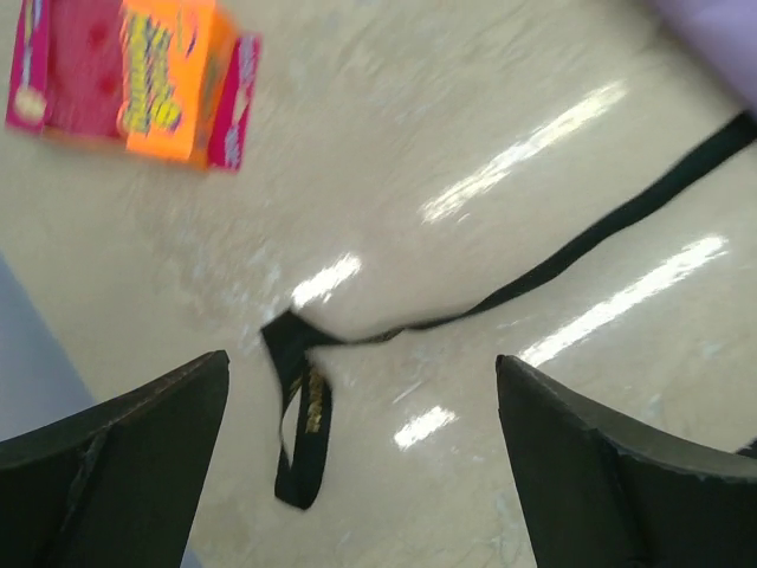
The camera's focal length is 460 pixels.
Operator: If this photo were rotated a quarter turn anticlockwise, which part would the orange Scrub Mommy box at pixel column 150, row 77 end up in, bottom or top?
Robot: Bottom
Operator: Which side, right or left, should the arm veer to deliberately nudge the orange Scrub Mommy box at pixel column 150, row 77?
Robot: Left
